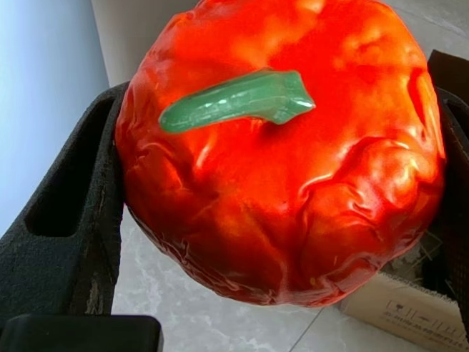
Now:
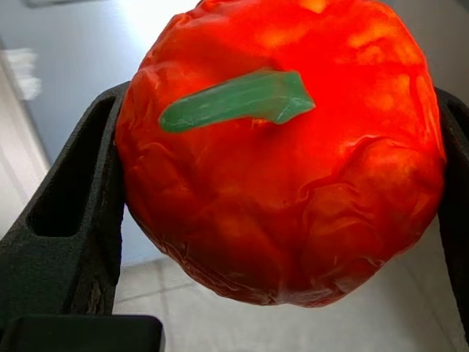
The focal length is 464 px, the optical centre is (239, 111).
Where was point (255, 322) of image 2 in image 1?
[165, 288]
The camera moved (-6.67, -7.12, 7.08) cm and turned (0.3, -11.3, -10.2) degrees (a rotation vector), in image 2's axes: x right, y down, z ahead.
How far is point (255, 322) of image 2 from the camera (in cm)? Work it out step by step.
Same point in image 1: (165, 288)
Lens distortion: small
With the camera's turn undone = (165, 288) rotated by (-0.3, 11.3, 10.2) degrees = (227, 280)
Parallax in y = 280 - 322 = -42 px
Pixels from centre = 280 - 111 = 169 px
Depth = (focal length * move down - pixels from centre * move ahead) / parallax = (464 * (-7.12) - 169 * 7.08) / (-42) = (-3303.68 - 1196.52) / (-42) = -4500.2 / (-42) = 107.1 cm
